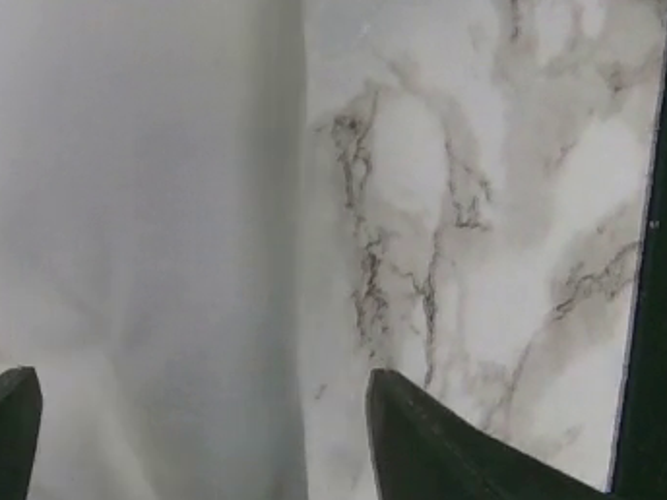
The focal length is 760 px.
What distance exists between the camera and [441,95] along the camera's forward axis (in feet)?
0.79

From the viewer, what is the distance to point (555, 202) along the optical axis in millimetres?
259

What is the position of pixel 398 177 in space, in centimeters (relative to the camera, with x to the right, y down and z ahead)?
(1.9, -2.2, 23.5)

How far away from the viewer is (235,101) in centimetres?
12.9

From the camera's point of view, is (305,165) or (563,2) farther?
(563,2)

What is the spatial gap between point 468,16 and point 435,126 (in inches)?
1.43

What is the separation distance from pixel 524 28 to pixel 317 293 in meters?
0.11

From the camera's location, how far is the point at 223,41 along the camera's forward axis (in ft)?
0.42

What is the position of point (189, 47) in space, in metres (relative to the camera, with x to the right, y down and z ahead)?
(-0.025, -0.035, 0.129)

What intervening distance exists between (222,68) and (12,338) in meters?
0.10

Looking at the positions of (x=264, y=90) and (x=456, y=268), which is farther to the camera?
(x=456, y=268)

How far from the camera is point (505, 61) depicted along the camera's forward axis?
0.25 meters

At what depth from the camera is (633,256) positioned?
0.27 meters

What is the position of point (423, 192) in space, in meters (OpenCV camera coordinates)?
(0.027, -0.017, 0.239)

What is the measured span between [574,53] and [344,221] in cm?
9.9

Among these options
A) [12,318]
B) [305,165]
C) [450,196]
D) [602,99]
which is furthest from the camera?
[602,99]

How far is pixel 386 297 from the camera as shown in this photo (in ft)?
0.77

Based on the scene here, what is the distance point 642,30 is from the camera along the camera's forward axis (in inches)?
10.77

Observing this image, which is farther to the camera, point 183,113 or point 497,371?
point 497,371

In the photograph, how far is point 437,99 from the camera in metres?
0.24

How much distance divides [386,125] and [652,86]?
102 mm

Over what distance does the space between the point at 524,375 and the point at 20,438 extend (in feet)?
0.57

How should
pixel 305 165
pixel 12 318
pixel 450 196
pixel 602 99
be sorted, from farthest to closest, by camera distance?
pixel 602 99
pixel 450 196
pixel 305 165
pixel 12 318
